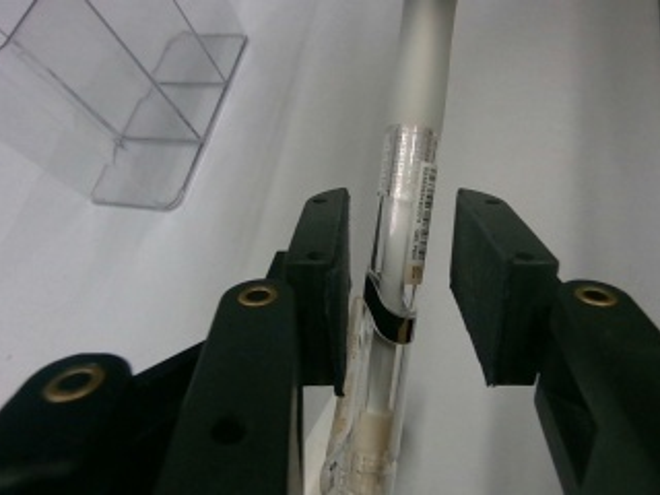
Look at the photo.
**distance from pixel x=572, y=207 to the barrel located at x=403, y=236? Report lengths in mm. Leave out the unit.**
128

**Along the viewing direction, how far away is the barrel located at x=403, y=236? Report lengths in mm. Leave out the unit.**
89

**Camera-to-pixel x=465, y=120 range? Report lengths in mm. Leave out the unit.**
215

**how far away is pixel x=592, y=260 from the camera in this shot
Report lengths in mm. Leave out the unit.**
170

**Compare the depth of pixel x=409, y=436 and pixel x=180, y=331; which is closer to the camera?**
pixel x=409, y=436

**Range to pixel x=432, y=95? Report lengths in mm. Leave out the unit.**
86

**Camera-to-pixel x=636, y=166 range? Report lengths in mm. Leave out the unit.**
180

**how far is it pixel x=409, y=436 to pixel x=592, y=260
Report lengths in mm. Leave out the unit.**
100

